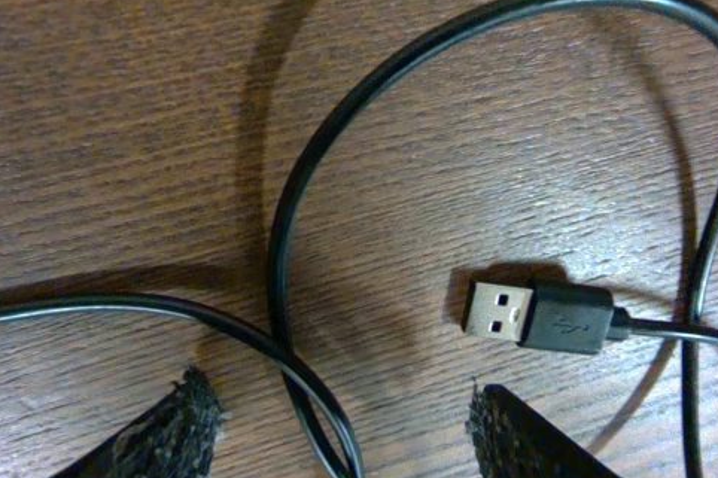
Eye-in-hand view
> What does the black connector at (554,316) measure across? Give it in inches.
0.6 inches
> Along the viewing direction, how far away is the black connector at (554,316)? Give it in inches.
4.0 inches
